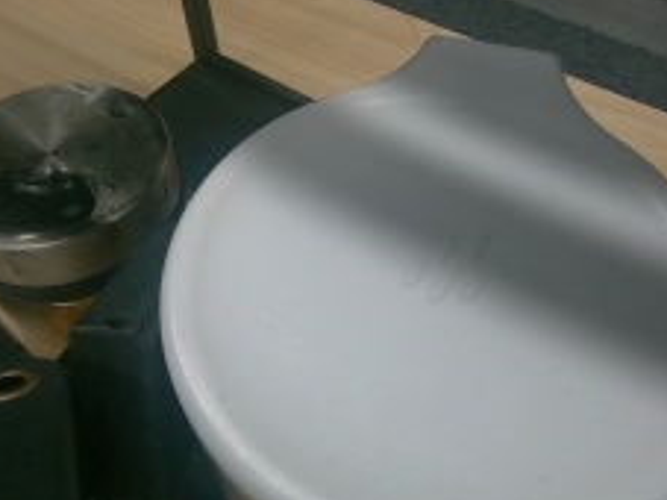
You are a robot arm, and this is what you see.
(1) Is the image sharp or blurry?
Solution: Somewhat blurry
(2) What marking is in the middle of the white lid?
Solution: Three short, slanted wavy lines
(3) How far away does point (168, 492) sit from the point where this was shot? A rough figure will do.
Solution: That's 8 cm.
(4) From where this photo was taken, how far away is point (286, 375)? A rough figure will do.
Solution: 7 cm from the camera.
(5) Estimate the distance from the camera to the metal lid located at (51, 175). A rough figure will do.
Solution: The depth is 15 cm.
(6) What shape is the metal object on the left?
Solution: Round, like a short cylinder
